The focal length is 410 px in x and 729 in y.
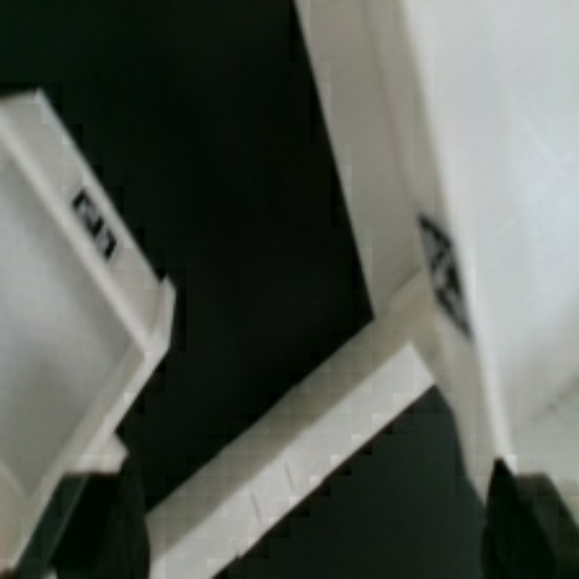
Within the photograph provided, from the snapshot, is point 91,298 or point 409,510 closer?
point 91,298

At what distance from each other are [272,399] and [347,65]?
0.114 m

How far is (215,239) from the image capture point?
22.0 centimetres

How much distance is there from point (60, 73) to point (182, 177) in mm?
60

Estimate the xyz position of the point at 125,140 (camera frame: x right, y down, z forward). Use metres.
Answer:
(-0.084, -0.040, 0.203)

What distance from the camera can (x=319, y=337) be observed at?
24.1cm

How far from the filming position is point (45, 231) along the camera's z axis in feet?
0.662

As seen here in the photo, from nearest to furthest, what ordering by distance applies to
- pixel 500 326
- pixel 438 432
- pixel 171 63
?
pixel 500 326
pixel 171 63
pixel 438 432

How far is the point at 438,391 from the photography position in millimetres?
262

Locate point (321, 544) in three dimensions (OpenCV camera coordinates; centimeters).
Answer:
(1.8, 9.5, 26.6)

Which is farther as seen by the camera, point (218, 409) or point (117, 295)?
point (218, 409)

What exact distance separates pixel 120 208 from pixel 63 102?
37mm

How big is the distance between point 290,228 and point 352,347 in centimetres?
5.5

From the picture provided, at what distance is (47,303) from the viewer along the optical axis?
0.208m

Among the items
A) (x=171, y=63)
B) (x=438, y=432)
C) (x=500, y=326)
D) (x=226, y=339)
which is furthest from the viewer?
(x=438, y=432)

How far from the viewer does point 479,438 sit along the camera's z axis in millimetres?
142

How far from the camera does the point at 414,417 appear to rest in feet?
0.859

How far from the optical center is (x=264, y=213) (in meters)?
0.222

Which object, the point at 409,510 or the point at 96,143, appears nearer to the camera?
the point at 96,143

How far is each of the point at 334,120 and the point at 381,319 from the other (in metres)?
0.071

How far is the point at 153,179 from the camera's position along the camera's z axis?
209 millimetres

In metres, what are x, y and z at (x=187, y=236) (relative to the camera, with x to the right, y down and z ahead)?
(-0.056, -0.015, 0.217)

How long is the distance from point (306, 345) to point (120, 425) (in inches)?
4.23
